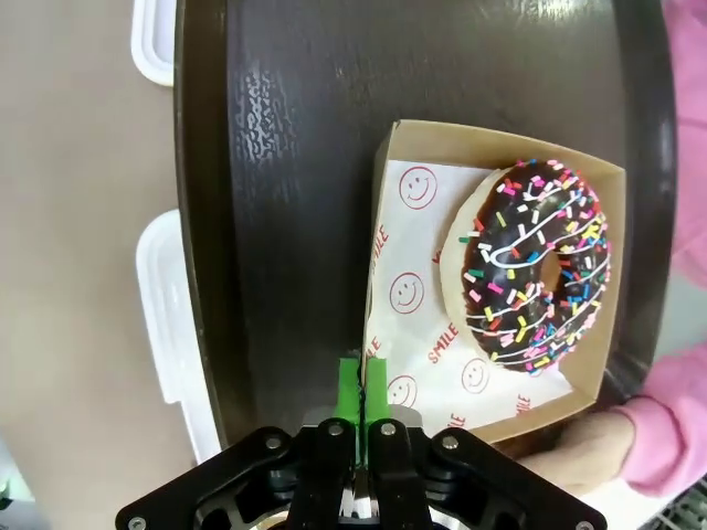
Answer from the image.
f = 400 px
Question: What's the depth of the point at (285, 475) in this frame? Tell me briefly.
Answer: About 9.4 cm from the camera.

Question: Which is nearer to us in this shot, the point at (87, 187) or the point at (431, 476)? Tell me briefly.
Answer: Closer: the point at (431, 476)

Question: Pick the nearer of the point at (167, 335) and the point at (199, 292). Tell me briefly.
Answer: The point at (199, 292).

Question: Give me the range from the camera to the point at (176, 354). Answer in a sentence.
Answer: I'd say 34.5 cm.

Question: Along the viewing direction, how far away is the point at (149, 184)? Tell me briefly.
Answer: Maybe 31.9 cm.

